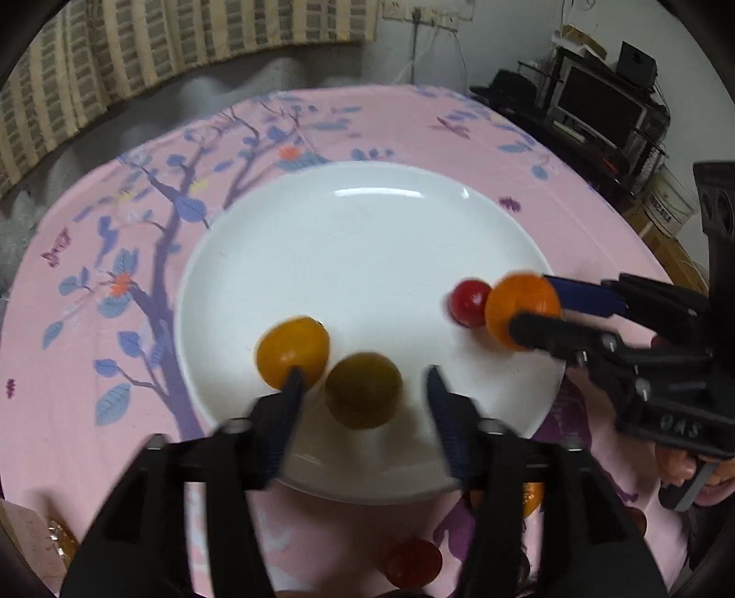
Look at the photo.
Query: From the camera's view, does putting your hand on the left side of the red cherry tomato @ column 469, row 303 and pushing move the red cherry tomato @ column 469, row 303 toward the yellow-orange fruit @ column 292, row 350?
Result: No.
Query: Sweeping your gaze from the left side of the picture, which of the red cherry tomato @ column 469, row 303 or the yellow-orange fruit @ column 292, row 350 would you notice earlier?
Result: The yellow-orange fruit.
